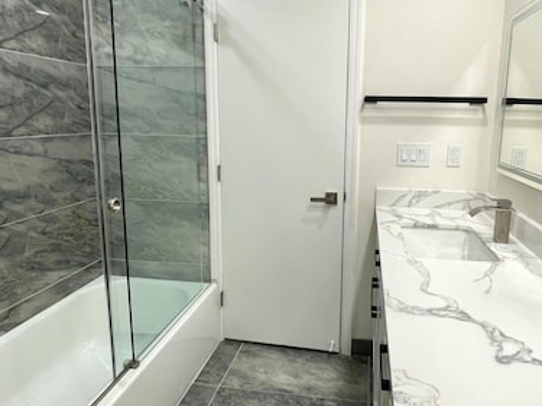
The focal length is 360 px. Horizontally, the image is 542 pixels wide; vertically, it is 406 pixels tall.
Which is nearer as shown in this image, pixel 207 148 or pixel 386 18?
pixel 386 18

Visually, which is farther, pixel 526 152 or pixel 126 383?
pixel 126 383

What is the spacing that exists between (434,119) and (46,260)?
2066 mm

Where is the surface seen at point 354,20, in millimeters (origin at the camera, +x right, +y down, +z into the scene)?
(444, -957, 1770)

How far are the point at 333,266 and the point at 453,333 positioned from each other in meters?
1.30

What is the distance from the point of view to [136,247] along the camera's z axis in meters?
2.04

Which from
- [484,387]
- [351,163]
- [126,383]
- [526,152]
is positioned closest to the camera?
[484,387]

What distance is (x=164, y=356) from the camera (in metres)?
1.82

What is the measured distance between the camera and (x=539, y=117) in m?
1.22

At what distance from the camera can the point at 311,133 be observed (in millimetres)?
1974

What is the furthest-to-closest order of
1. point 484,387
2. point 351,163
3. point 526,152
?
point 351,163
point 526,152
point 484,387

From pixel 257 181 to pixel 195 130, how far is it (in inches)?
18.3

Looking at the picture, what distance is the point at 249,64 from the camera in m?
1.97

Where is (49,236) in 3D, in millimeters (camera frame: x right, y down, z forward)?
(-1046, 143, 1978)

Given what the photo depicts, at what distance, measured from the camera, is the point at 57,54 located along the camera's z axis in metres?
1.86

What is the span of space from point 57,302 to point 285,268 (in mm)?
1161

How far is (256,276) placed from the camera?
228 centimetres

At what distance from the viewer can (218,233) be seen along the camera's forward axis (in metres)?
2.28

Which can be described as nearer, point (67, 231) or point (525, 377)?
point (525, 377)

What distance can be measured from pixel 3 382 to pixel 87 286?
1.70 feet

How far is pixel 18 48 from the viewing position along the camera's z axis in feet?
5.56

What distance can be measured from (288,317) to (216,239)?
64cm

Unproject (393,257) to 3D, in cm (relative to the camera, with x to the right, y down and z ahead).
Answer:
(45, 19, 128)
